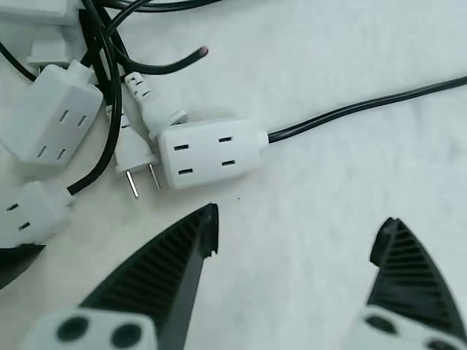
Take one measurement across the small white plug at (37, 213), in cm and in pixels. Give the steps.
True span ~ 3.5 cm
Edge pixels: (37, 181), (37, 243)
Apparent span = 243 - 181 = 62 px
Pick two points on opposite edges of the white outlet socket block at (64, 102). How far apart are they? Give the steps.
True span ~ 5.8 cm
Edge pixels: (22, 161), (89, 69)
Apparent span = sqrt((89 - 22)**2 + (161 - 69)**2) = 114 px
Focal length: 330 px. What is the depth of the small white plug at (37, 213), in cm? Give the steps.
Distance from the camera = focal length * true span / apparent span = 330 * 3.5 / 62 = 18.6 cm
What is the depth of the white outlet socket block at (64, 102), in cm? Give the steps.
Distance from the camera = focal length * true span / apparent span = 330 * 5.8 / 114 = 16.8 cm
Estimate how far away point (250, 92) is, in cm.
18.7
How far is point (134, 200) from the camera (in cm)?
18.9
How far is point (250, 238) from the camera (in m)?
0.188
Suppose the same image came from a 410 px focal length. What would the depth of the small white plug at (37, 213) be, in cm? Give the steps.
Distance from the camera = focal length * true span / apparent span = 410 * 3.5 / 62 = 23.1 cm
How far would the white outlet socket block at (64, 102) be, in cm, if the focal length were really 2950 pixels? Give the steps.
Distance from the camera = focal length * true span / apparent span = 2950 * 5.8 / 114 = 150.1 cm
